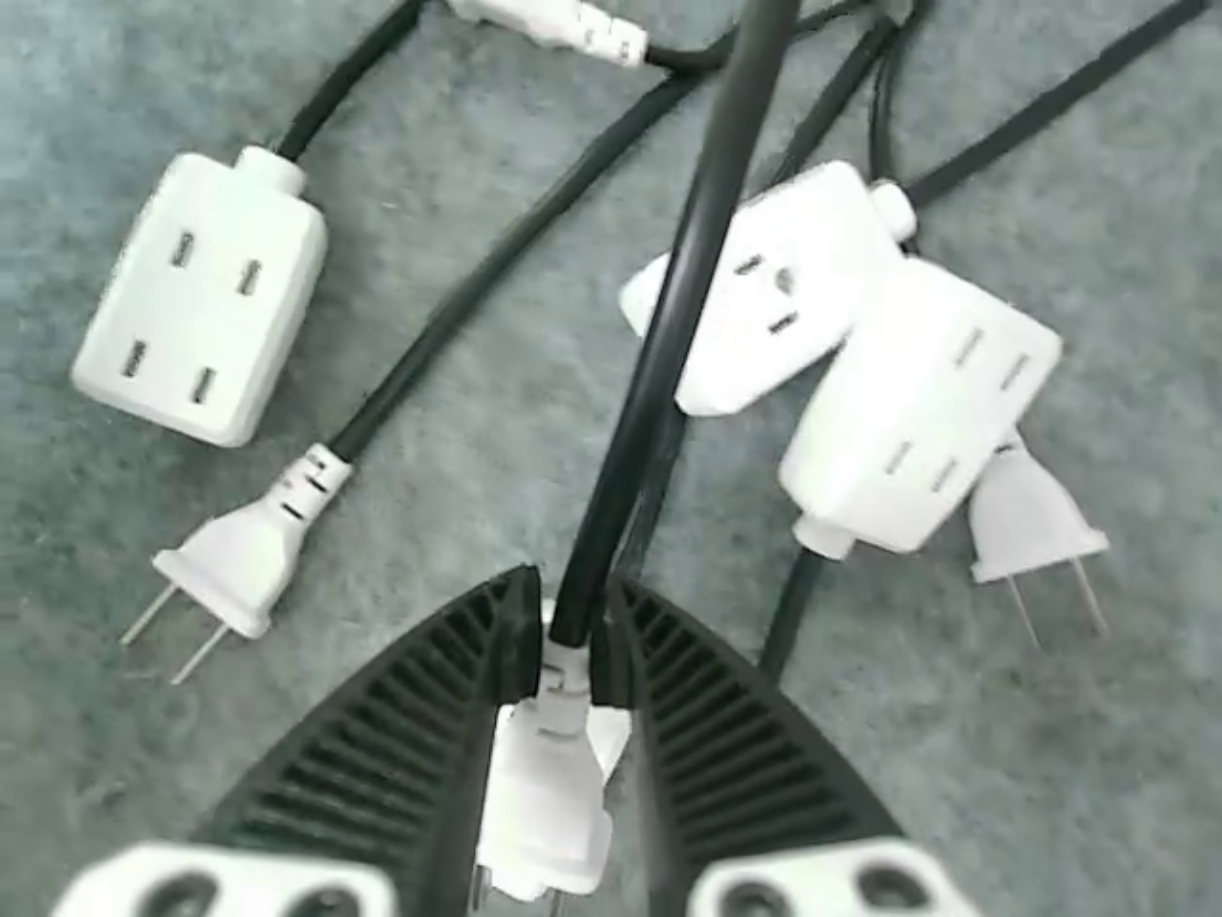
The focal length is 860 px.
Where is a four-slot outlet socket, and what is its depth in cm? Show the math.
Location: (197, 295)
Endpoints: (153, 421), (268, 152)
Apparent size = √((268 − 153)² + (421 − 152)²) = 293 px
Real size ≈ 5.6 cm
Depth = focal length × real size ÷ apparent size = 860 × 5.6 ÷ 293 = 16.4 cm
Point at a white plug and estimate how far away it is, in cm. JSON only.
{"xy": [545, 805], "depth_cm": 13.0}
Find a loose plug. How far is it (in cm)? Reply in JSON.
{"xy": [239, 562], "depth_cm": 16.8}
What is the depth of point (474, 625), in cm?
11.6
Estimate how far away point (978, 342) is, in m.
0.154
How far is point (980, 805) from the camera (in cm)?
18.0
